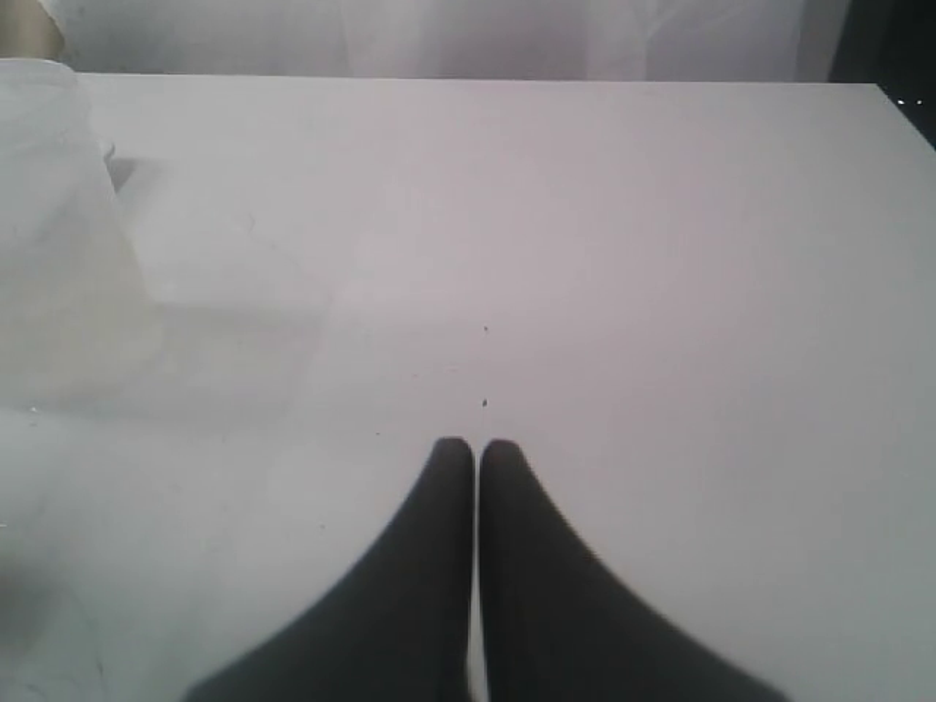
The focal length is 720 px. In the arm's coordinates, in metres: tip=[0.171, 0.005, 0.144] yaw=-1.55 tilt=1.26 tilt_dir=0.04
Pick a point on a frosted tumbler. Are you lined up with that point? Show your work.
Frosted tumbler: pixel (79, 328)
Spot straight below the gripper: below the image
Offset right in the image ≈ -0.176 m
Offset up in the image ≈ 0.180 m
Image right, in the arm's axes = (cos(yaw), sin(yaw)) = (cos(-1.55), sin(-1.55)) = (0.021, -1.000)
Image up, in the arm's axes = (-sin(yaw), cos(yaw)) = (1.000, 0.021)
Move = offset right × image right + offset up × image up = -0.176 × (0.021, -1.000) + 0.180 × (1.000, 0.021) = (0.176, 0.180) m
New position = tip + move = (0.171, 0.005) + (0.176, 0.180) = (0.347, 0.185) m
Distance to move = √(0.176² + 0.180²) = 0.252 m
Lined up (within 0.02 m)? 0.252 ≥ 0.02, so no
